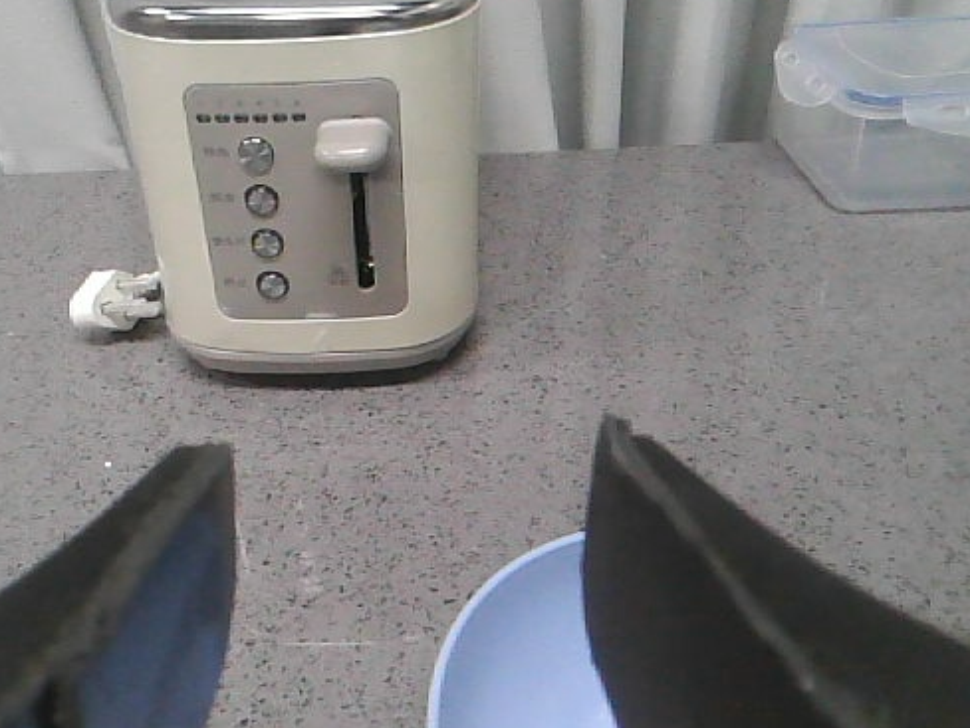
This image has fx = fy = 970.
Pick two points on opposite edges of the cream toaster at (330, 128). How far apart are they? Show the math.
Real size ≈ 14.2 cm
Endpoints: (129, 137), (475, 122)
Size in the image = sqrt((475 - 129)^2 + (137 - 122)^2) = 346 px
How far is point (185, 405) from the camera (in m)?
0.45
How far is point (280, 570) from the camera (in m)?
0.37
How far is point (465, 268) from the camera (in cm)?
43.7
